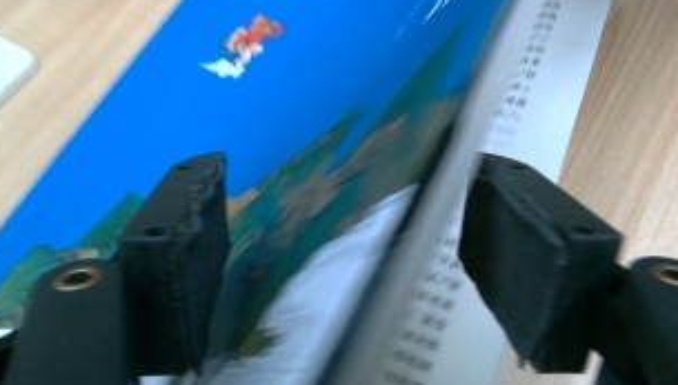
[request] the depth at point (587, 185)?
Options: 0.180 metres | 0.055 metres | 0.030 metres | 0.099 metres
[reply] 0.180 metres
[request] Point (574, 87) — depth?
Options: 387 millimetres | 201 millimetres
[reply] 201 millimetres
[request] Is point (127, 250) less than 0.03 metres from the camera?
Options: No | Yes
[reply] No
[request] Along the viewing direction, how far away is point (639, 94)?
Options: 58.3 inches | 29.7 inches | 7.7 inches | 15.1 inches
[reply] 7.7 inches
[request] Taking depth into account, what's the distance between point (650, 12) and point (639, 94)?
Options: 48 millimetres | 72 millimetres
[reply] 48 millimetres
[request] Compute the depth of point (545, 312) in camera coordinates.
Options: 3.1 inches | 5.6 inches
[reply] 3.1 inches
